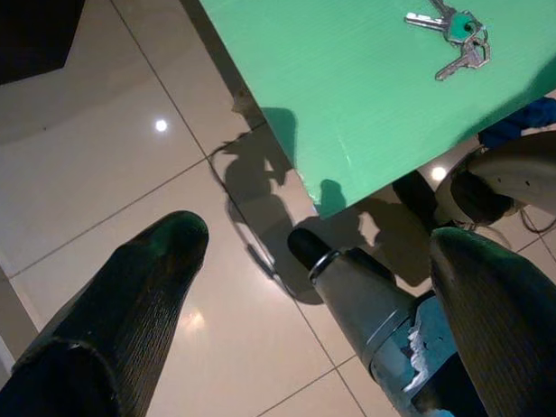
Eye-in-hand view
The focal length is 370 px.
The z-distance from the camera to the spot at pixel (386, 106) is 10.2 inches.
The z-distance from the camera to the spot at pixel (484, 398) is 3.0 inches.
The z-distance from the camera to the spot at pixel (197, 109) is 30.6 inches.
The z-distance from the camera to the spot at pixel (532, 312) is 2.5 inches.
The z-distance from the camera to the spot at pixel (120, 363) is 2.4 inches.
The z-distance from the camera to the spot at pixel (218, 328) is 29.9 inches.
